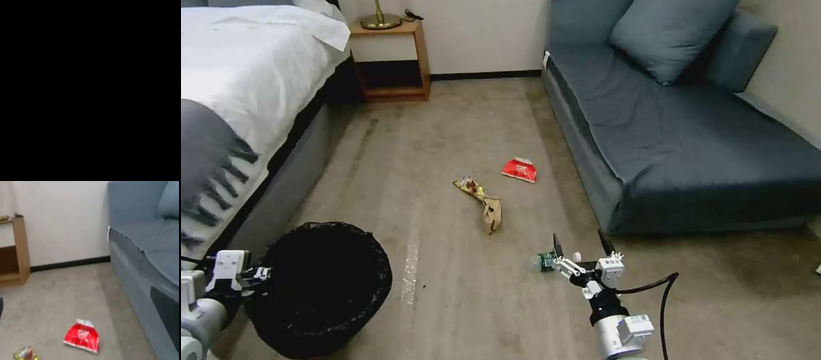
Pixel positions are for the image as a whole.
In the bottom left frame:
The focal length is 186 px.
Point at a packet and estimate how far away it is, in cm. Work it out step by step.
Location: (82, 337)
Opposite edges: (68, 329), (99, 340)
Size in pixels = √((99 − 68)² + (340 − 329)²) = 33 px
Real size ≈ 15.0 cm
Distance = focal length × real size / size in pixels = 186 × 15.0 / 33 = 84.5 cm
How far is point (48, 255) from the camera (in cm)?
189.6
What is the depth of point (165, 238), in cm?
79.0
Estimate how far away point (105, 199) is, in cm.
174.5
